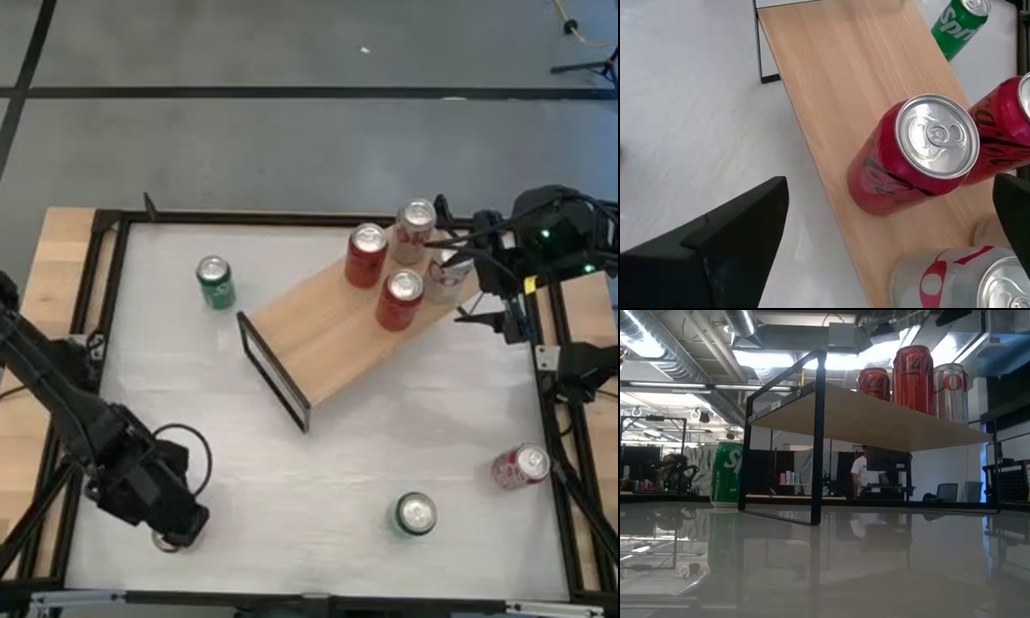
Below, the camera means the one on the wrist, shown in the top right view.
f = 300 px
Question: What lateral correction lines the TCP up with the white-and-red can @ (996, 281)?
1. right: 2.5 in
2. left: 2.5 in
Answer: 1. right: 2.5 in

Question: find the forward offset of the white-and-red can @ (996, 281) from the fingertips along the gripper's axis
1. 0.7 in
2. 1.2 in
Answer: 2. 1.2 in

